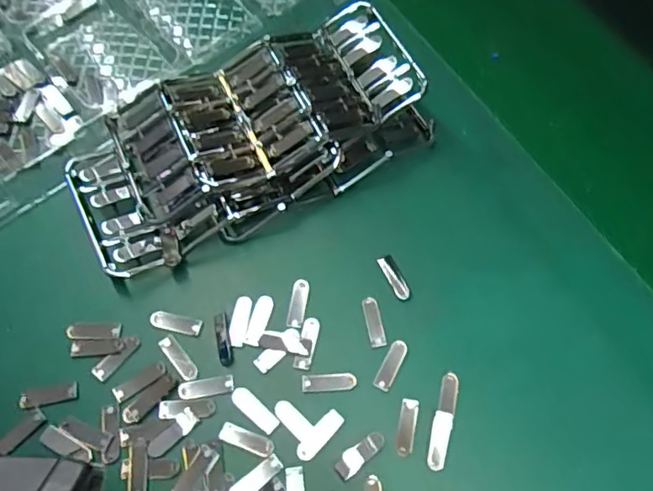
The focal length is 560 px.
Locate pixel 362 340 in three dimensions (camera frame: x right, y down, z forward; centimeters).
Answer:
(2.0, 5.2, 30.2)

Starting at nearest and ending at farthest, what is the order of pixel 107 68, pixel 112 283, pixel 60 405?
pixel 60 405 < pixel 112 283 < pixel 107 68

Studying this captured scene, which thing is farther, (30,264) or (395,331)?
(30,264)

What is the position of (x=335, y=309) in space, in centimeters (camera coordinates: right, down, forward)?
(0.5, 3.6, 31.1)

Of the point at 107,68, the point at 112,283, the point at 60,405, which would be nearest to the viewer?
the point at 60,405

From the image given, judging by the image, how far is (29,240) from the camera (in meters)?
0.34

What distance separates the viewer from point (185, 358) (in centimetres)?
30.0

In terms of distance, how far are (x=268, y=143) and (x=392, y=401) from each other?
0.16 meters

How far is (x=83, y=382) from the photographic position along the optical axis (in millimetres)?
297

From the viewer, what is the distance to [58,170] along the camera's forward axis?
352 millimetres

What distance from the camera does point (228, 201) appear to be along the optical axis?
1.070 feet

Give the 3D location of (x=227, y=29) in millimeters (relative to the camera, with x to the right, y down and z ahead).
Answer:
(-70, -154, 403)

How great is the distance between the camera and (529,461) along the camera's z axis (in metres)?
0.27

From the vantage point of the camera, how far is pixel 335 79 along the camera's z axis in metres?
0.35

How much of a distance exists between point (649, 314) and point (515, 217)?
0.303 feet

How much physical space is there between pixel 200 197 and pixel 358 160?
0.10 metres

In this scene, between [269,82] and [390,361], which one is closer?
[390,361]

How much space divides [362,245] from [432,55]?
164mm

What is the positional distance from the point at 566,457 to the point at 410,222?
151 millimetres

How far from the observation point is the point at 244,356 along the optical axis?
30.1cm

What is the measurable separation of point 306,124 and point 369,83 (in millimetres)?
51

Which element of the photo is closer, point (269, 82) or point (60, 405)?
point (60, 405)

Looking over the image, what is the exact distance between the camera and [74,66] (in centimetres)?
39.1
